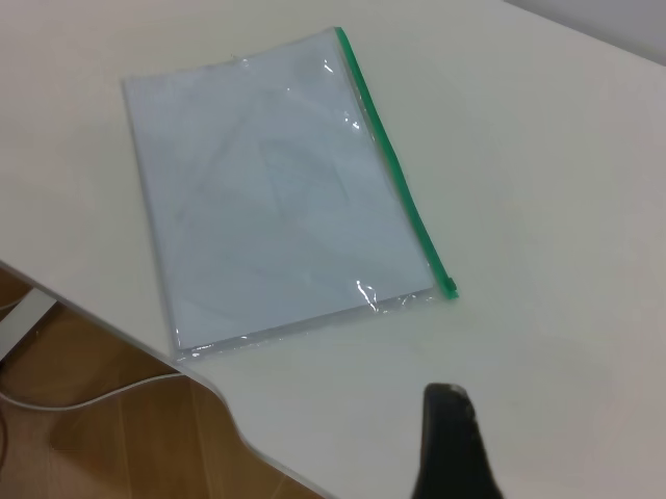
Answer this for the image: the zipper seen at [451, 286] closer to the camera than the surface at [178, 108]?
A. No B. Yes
B

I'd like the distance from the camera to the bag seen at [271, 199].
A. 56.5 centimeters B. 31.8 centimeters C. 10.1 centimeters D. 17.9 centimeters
A

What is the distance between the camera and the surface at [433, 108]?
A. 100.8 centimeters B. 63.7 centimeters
B

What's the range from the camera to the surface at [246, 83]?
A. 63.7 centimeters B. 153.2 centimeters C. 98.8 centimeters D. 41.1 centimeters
A

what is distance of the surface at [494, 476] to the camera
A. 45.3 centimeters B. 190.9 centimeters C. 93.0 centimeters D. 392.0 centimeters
A

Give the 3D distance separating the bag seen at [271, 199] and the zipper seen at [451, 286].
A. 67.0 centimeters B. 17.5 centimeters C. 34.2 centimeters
B

